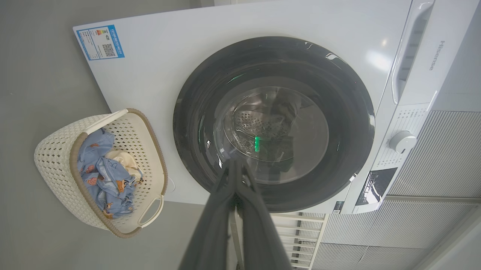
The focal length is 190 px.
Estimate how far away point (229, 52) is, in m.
0.36
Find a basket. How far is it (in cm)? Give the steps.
Position in the image: (126, 123)
Edge pixels: (79, 120), (140, 229)
Size in pixels = √((140 − 79)² + (229 − 120)²) = 125 px
Physical size ≈ 30.0 cm
Depth = focal length × physical size ÷ size in pixels = 190 × 30.0 ÷ 125 = 45.6 cm
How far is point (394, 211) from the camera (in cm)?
170.9
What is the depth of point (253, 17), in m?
0.34
